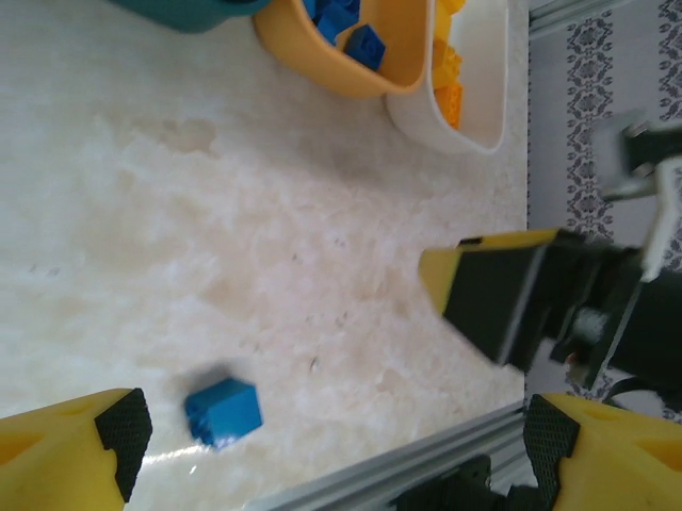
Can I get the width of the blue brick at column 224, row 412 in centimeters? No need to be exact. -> 5
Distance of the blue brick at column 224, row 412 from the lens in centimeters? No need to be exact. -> 28
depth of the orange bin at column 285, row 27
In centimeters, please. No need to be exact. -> 31
